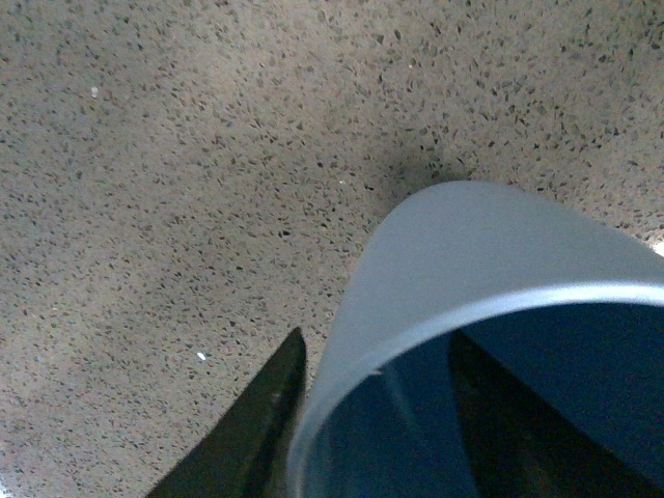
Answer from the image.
The range from the camera to the surface at <219, 462> is 60 millimeters.
The surface at <538, 453> is at a depth of 63 millimeters.
From where the picture was taken, the surface at <233, 19> is about 163 millimeters away.
